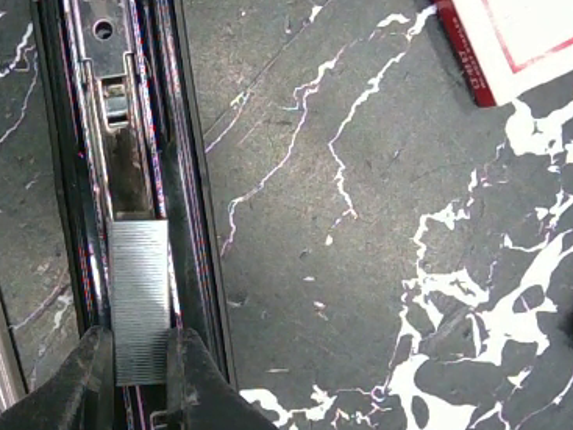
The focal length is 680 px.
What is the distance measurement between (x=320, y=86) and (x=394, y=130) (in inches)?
0.89

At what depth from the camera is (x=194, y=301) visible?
0.166 meters

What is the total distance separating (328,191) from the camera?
7.31 inches

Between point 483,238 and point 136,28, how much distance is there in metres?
0.108

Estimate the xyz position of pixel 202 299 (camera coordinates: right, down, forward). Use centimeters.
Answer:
(-2.2, 2.1, 16.9)

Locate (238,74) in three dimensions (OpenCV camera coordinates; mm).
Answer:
(-13, -36, 179)

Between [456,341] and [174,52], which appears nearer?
[174,52]

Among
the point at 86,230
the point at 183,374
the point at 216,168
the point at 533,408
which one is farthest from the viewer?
the point at 533,408

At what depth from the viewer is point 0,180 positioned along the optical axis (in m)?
0.172

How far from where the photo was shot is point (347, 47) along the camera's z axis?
183 millimetres

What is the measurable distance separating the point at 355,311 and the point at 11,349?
96 millimetres

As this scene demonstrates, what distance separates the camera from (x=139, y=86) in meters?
0.149

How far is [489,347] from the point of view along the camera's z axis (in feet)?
0.646

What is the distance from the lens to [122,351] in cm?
14.2

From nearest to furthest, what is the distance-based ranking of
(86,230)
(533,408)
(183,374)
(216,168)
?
(183,374), (86,230), (216,168), (533,408)

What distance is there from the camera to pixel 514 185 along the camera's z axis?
0.633ft

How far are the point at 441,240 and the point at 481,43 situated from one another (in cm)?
5.1

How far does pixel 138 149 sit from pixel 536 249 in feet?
0.370

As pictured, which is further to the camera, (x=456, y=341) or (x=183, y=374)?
(x=456, y=341)

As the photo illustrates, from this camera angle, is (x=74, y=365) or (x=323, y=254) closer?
(x=74, y=365)

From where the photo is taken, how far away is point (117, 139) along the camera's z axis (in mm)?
148

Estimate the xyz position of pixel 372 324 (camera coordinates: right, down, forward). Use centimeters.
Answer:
(2.3, 3.0, 19.1)

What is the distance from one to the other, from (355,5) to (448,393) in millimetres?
108
